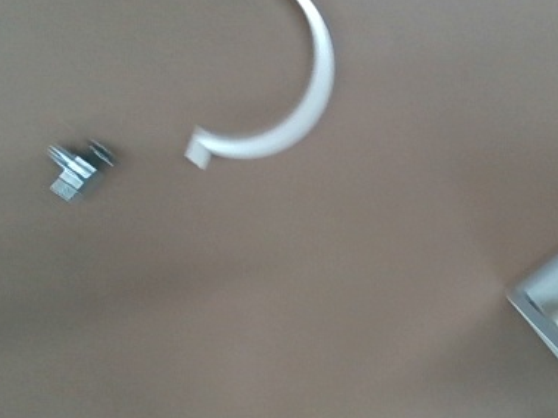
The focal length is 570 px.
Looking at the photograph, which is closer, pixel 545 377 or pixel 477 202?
pixel 477 202

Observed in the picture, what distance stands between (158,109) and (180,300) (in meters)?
0.193

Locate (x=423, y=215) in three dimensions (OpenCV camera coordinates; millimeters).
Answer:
(146, 7, 568)

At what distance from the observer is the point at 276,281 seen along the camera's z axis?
584 millimetres

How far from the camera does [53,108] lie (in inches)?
20.52

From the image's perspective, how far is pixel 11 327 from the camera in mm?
587

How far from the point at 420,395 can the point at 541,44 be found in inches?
15.46

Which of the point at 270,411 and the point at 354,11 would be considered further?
the point at 270,411

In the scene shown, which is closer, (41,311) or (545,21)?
(545,21)

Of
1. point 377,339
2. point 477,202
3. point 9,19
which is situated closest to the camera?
point 9,19

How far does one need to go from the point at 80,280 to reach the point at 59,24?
0.781ft

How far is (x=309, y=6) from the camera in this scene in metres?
0.489

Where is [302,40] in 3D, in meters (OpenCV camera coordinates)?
(0.021, -0.147, 0.511)

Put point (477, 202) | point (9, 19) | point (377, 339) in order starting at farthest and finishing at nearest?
point (377, 339) → point (477, 202) → point (9, 19)

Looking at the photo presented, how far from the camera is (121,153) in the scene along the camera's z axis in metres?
0.536

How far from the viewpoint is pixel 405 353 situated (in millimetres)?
619

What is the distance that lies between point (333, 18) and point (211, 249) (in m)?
0.244

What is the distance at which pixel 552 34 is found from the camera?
1.694ft

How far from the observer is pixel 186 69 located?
51.5cm

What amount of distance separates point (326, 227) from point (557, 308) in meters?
0.245

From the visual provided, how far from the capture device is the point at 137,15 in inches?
19.69

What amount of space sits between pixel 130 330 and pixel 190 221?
137 millimetres

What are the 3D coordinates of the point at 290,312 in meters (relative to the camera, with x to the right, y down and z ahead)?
(0.013, 0.110, 0.596)
